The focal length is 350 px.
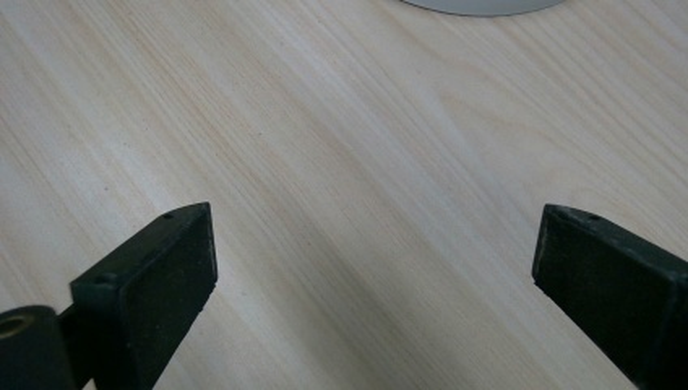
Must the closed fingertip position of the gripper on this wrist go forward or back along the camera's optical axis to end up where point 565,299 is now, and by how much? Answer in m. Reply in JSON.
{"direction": "back", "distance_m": 0.026}

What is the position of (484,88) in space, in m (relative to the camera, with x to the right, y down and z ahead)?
(0.068, -0.051, 0.170)

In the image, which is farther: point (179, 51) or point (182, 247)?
point (179, 51)

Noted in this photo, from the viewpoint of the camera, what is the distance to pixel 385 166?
16.0 cm

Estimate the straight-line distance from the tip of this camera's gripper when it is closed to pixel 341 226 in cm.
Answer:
4.3

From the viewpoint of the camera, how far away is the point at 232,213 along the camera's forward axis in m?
0.152

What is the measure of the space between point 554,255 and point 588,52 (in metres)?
0.141

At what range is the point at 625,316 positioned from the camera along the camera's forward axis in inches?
2.73

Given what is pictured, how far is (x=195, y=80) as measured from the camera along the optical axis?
0.165 m

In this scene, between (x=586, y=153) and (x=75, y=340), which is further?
(x=586, y=153)

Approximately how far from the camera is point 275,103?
0.164 meters

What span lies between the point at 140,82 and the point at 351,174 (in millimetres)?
108

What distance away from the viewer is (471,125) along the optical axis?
0.544ft

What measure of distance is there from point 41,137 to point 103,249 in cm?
6.0

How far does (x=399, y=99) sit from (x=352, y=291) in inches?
3.56

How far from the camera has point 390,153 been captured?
16.1 cm

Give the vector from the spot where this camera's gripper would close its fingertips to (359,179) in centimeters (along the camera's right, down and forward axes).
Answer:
(-0.2, -1.3, 4.6)

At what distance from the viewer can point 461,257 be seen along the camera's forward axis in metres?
0.153

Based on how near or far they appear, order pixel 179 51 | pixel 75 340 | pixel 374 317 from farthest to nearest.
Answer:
pixel 179 51 → pixel 374 317 → pixel 75 340

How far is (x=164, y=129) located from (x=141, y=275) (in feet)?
0.383

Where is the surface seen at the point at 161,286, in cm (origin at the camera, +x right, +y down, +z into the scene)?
(-3.5, 1.8, 6.7)

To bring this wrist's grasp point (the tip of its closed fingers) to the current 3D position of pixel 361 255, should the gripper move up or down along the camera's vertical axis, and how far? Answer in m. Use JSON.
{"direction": "down", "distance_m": 0.020}

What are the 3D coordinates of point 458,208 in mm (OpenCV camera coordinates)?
(51, 6, 157)

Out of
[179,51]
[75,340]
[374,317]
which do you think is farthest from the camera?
[179,51]

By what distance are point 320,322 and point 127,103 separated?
0.431ft

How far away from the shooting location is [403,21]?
176 mm
